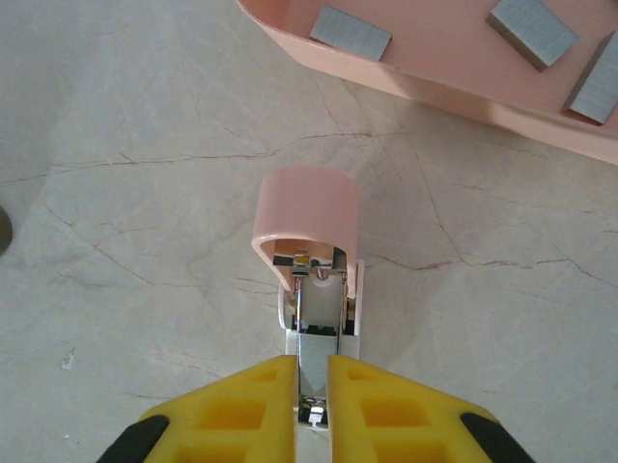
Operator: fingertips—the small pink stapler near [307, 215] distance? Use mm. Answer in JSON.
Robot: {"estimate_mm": 43}
